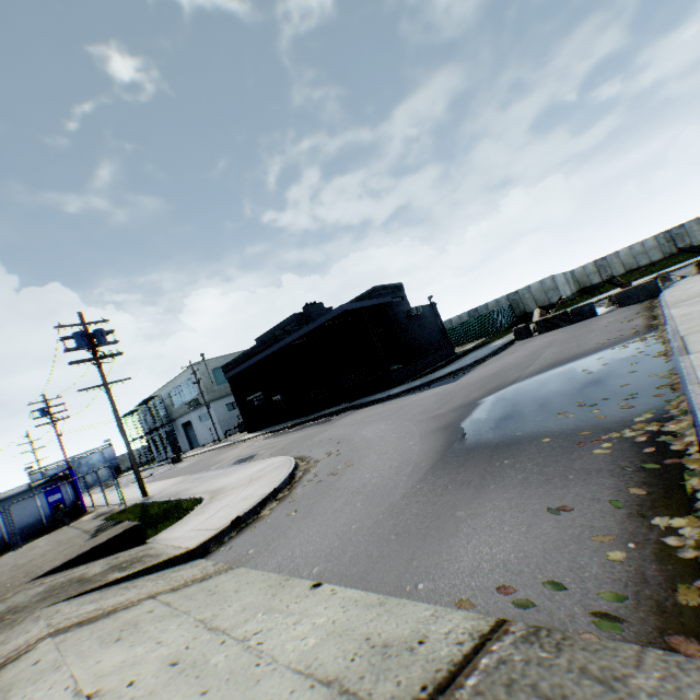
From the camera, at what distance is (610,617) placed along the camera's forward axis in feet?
7.88

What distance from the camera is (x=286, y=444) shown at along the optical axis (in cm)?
1761

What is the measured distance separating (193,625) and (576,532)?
3977mm

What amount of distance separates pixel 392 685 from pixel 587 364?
9.62 m

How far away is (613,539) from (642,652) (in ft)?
3.74

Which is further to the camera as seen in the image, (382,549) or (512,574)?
(382,549)

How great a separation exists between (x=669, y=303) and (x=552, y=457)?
38.4 feet

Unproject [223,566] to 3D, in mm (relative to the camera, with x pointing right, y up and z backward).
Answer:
(-2097, -3585, -5809)

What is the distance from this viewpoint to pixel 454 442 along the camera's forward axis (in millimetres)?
7449

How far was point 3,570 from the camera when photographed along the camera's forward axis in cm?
973

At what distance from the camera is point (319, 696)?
2.21 m

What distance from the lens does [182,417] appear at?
4881 centimetres

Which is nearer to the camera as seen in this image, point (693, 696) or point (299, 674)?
point (693, 696)

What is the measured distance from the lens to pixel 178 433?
50.8 m

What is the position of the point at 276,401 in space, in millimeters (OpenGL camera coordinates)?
(-6387, -4495, -30281)

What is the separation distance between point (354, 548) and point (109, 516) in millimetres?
15642

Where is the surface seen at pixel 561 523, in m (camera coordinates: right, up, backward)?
(2.16, -1.77, -3.57)

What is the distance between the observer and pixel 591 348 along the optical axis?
444 inches

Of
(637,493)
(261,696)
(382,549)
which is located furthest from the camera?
(382,549)

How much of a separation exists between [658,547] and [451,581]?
173 centimetres

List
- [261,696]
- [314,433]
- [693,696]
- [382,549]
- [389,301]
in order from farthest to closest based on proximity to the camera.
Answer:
1. [389,301]
2. [314,433]
3. [382,549]
4. [261,696]
5. [693,696]

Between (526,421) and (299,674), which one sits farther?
(526,421)

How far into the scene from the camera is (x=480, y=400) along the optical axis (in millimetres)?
10219
